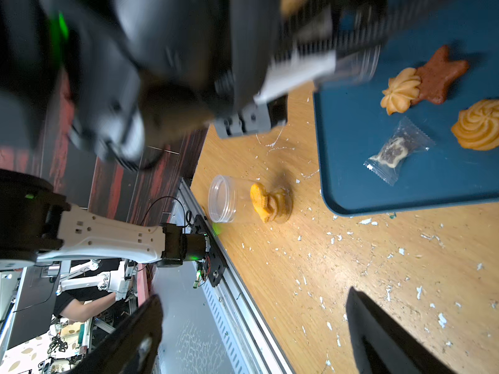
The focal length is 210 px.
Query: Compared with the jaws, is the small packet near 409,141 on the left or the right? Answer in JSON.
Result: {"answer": "right"}
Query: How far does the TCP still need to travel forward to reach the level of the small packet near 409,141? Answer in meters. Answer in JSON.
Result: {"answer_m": 0.154}
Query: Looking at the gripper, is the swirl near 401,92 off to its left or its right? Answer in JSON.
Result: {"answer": "right"}
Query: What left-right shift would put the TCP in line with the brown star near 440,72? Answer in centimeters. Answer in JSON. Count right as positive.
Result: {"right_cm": 18.2}
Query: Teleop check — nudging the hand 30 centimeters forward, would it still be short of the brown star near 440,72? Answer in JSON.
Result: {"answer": false}
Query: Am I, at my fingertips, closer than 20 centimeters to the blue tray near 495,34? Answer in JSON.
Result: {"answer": false}
